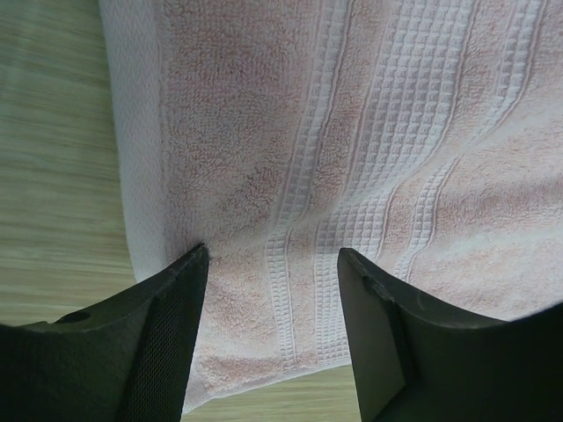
<question>How far into the scene is the towel seen at (292, 131), counting from the camera?</question>
<answer>Approximately 0.123m.</answer>
